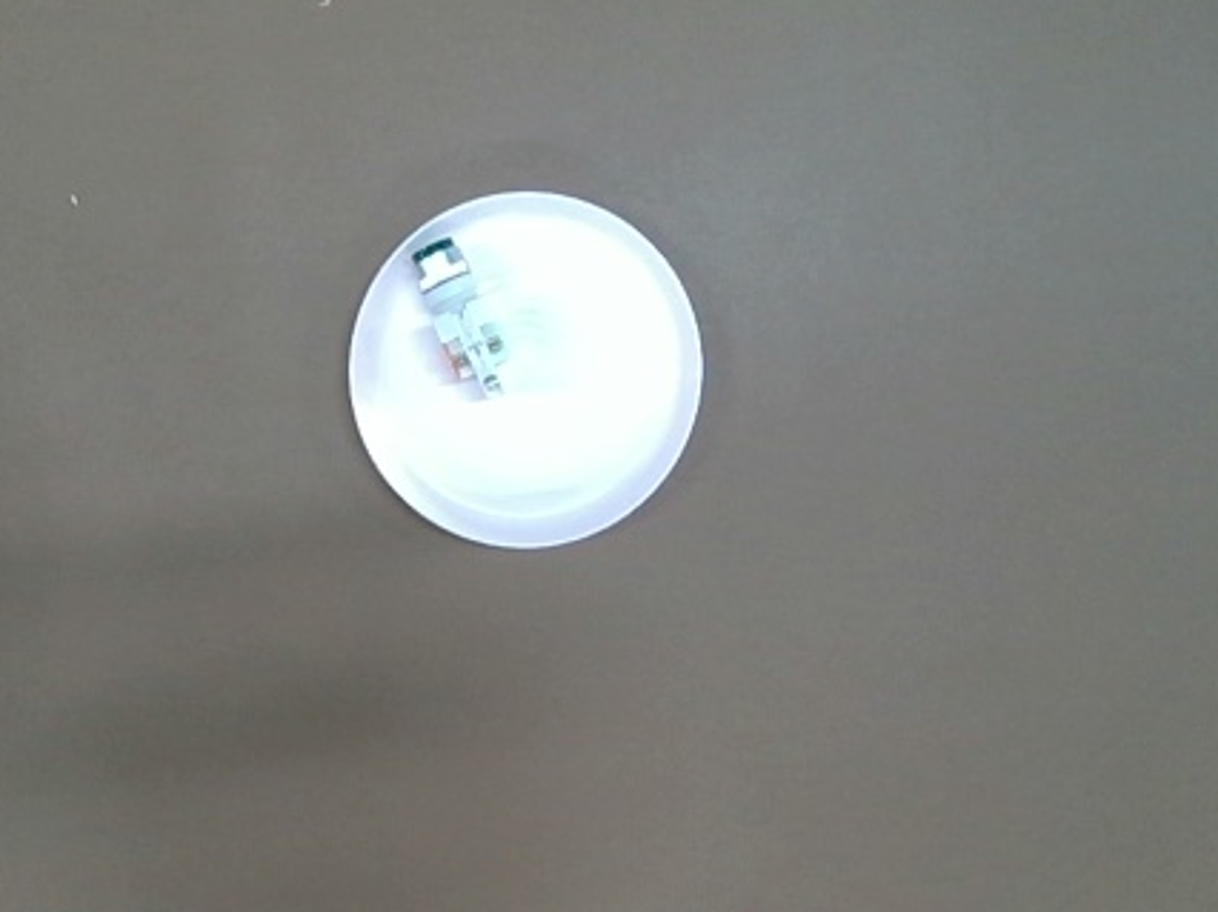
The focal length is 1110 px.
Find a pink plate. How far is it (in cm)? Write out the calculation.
Position in the image: (558, 438)
Edge pixels: (526, 192), (526, 547)
Size in pixels = 547 − 192 = 355 px
True size ≈ 18.5 cm
Depth = focal length × true size ÷ size in pixels = 1110 × 18.5 ÷ 355 = 57.8 cm
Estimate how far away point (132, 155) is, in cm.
58.1
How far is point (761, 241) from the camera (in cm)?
58.1
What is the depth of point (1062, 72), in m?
0.56
